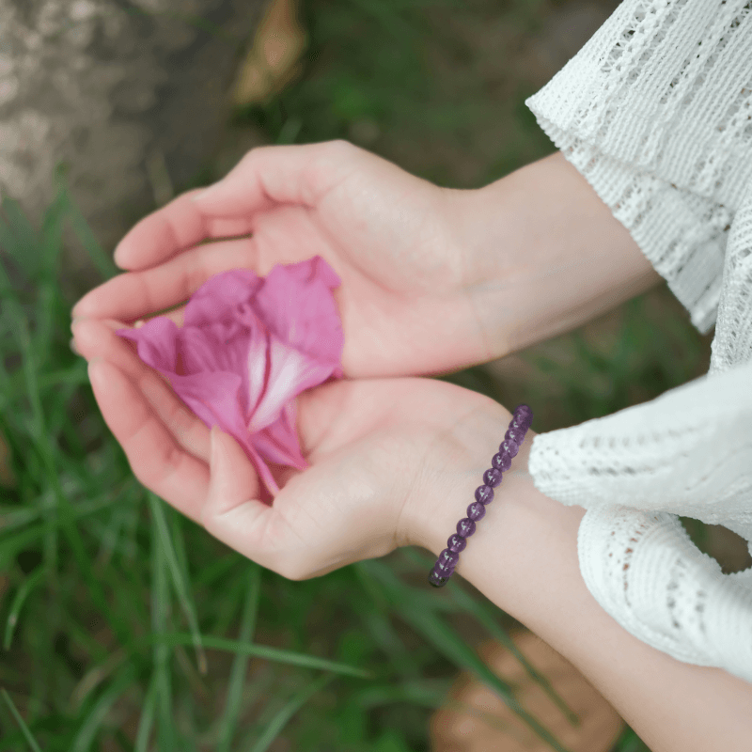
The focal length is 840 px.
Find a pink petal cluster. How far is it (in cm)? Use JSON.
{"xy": [251, 353], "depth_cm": 28.0}
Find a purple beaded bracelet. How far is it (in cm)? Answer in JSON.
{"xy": [481, 495], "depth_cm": 24.0}
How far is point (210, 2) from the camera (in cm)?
34.4
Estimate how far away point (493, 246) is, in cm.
27.8
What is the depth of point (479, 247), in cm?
27.8
